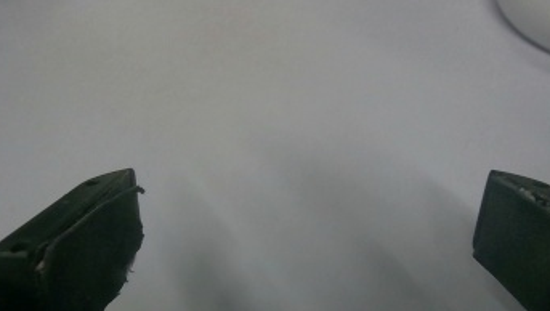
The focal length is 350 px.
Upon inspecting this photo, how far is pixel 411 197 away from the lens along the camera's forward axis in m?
0.133

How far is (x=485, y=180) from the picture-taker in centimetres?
13.4

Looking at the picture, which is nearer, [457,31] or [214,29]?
[457,31]

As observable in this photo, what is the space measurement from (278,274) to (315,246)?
0.055 feet

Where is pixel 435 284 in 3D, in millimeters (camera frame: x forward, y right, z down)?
(113, 52, 42)

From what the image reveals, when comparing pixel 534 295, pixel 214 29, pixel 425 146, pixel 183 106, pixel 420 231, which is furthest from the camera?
pixel 214 29

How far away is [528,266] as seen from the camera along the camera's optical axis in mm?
73

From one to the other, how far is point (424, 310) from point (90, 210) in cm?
10.0

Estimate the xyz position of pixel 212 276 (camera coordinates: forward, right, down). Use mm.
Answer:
(121, -22, 43)

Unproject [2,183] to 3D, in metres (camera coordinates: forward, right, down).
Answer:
(0.155, -0.124, 0.013)

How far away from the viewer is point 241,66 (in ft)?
0.616

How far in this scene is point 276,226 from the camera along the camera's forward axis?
0.428 feet

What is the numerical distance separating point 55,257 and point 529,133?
170 millimetres

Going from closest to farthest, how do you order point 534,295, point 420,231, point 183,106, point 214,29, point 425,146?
point 534,295, point 420,231, point 425,146, point 183,106, point 214,29

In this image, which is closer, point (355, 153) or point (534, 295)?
point (534, 295)

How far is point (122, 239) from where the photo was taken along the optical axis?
0.254 ft

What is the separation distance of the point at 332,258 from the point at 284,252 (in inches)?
0.67

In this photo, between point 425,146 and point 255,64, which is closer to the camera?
point 425,146

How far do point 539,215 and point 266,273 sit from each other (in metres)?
0.081

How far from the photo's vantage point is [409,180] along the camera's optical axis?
0.450 feet

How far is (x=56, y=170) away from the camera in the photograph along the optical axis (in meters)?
0.156

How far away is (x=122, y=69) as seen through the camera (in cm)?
19.5
